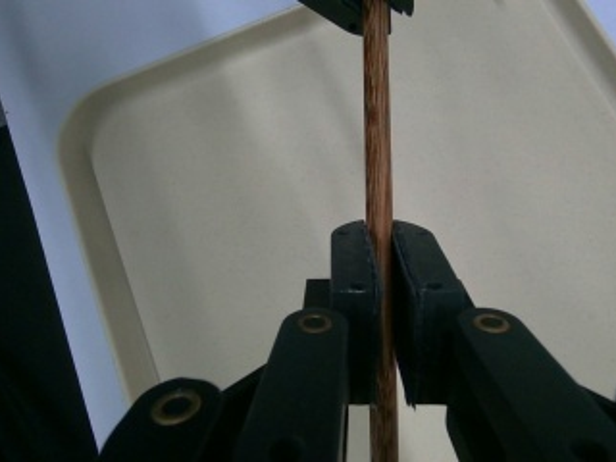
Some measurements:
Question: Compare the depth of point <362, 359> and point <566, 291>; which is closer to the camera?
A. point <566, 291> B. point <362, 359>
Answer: B

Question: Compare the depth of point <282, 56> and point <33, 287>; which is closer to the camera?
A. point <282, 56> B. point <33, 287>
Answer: A

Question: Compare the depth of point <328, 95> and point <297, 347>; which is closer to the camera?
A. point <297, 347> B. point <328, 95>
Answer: A

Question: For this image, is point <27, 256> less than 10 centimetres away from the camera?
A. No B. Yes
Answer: A

